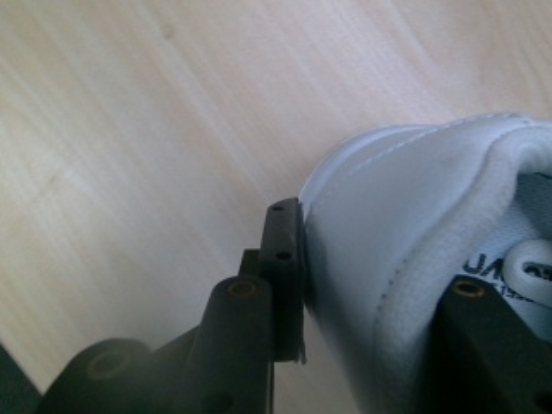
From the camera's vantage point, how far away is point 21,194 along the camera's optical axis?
17.4 centimetres

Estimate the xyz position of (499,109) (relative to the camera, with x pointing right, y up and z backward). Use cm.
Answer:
(9.1, 4.0, -14.7)

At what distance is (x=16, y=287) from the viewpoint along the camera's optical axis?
0.587ft

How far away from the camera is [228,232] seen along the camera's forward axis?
0.17 meters

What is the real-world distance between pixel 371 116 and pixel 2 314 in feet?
0.63

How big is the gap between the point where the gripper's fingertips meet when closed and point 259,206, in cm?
5.6

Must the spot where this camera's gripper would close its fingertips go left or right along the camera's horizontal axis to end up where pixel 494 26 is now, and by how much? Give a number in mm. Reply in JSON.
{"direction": "right", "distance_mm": 72}

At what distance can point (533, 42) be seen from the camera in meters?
0.14

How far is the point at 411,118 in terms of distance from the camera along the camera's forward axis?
15.1 centimetres

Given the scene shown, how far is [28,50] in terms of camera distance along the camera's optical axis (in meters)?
0.17

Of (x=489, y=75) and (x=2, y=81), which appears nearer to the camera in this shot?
(x=489, y=75)

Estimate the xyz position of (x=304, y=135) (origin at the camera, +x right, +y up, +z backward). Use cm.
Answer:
(1.2, 3.0, -15.7)

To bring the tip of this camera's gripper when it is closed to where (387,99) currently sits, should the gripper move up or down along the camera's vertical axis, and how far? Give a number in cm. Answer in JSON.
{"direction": "up", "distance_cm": 5.3}

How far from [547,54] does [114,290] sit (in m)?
0.21

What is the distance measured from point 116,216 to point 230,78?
0.08 metres

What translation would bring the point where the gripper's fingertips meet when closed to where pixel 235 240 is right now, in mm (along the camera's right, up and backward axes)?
(-33, -6, -53)

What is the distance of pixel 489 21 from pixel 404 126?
5.3 cm

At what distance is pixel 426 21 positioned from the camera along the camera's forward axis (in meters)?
0.15

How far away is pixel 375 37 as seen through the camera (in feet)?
0.49

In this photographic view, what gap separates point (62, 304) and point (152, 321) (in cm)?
4.3

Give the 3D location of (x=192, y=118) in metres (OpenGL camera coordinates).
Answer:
(-0.035, 0.038, -0.161)

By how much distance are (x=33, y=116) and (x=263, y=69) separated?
0.338ft

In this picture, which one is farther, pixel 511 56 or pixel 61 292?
pixel 61 292

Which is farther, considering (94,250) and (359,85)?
(94,250)

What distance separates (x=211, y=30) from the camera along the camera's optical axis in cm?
15.6
